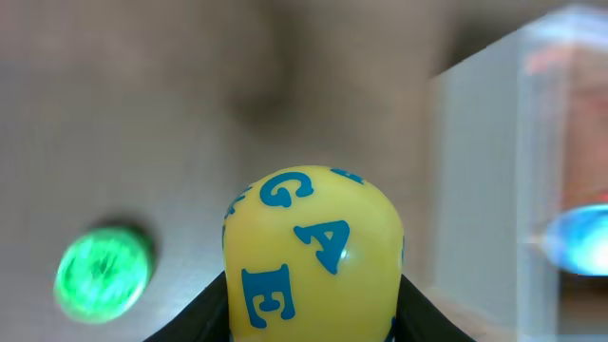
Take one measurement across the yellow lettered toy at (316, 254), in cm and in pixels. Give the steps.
True size ~ 4.4 cm
Edge pixels: (223, 254), (402, 254)
Apparent size = 402 - 223 = 179 px
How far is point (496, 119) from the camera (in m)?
0.197
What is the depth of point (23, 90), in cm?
21.4
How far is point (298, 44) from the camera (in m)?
0.255
